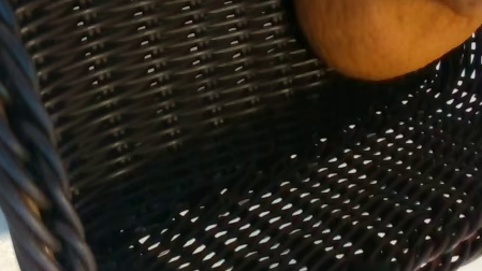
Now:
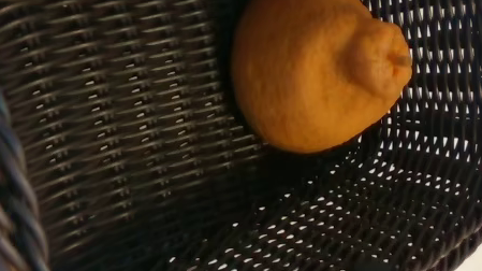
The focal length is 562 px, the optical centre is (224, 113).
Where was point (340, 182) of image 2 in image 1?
[413, 113]
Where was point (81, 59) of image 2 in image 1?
out of view
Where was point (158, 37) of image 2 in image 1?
out of view
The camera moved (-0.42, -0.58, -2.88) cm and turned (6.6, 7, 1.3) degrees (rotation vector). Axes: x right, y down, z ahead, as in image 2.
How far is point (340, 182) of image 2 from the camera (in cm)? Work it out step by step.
In image 1: (413, 113)
Lens distortion: small
Corrected for the turn = (413, 113) rotated by (-6.6, -7, -1.3) degrees = (341, 174)
Disparity in y = 174 - 182 = -8 px, too small to triangulate
Depth by eye ≈ 30.9 cm
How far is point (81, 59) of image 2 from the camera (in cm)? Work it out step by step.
In image 1: out of view, so can't triangulate
Depth by eye ≈ 22.8 cm
